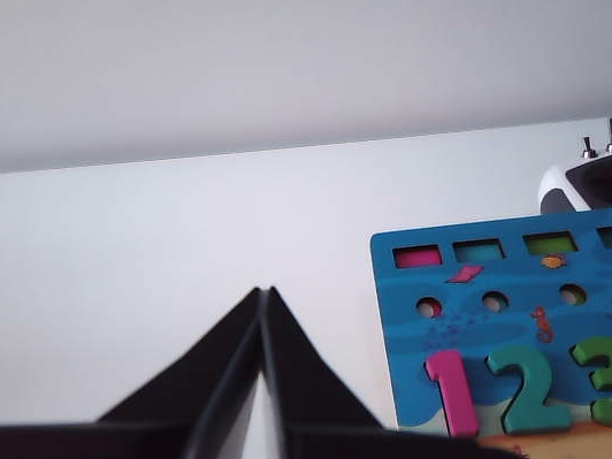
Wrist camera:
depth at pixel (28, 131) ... 61.0 cm
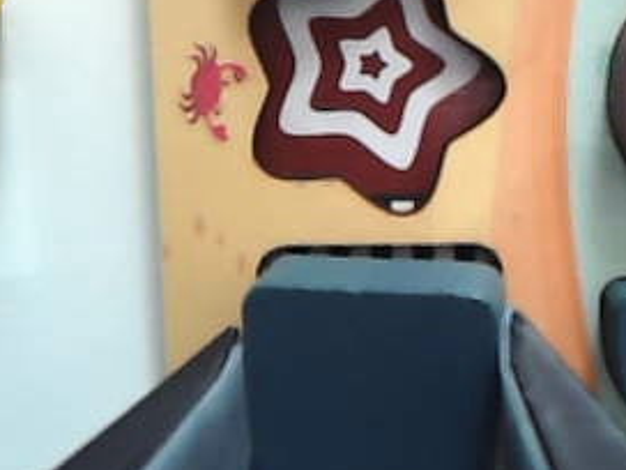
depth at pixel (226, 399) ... 10.9 cm
